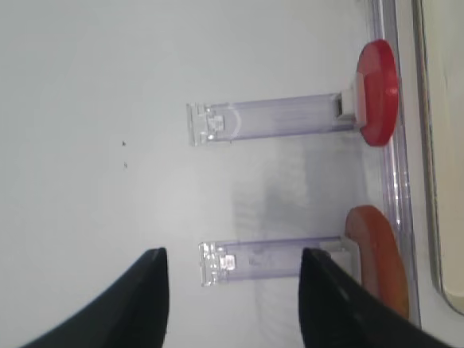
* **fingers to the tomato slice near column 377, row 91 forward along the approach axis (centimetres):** 17.9
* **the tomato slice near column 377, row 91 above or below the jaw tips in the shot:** above
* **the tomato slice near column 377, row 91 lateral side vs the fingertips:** right
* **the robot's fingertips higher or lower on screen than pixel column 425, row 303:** higher
